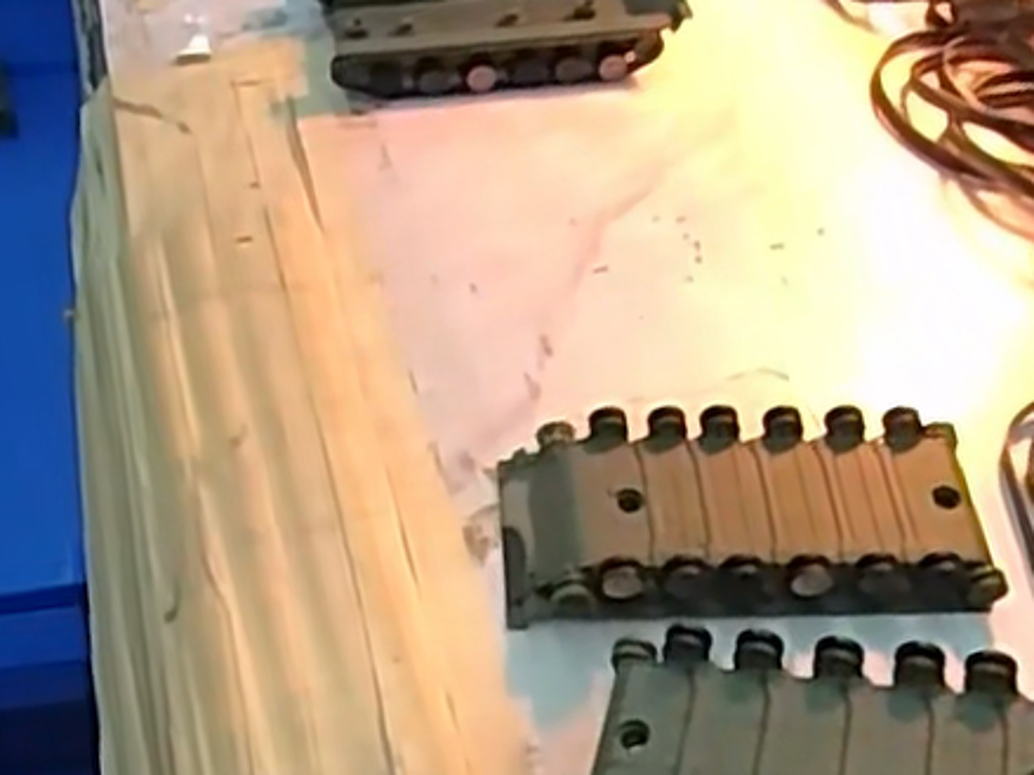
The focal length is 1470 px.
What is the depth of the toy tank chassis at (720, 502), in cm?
30.3
